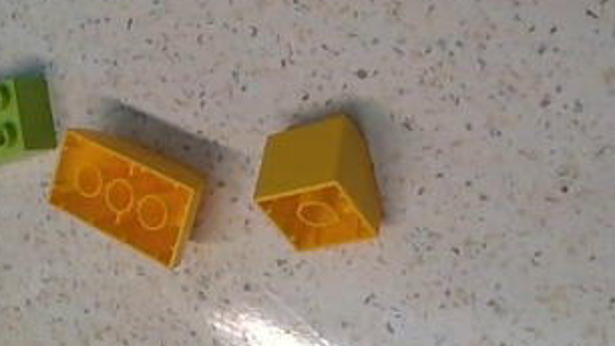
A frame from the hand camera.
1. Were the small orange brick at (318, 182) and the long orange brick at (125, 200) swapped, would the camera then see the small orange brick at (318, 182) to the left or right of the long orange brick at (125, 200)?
Left
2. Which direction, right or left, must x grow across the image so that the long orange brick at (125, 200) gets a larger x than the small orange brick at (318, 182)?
Left
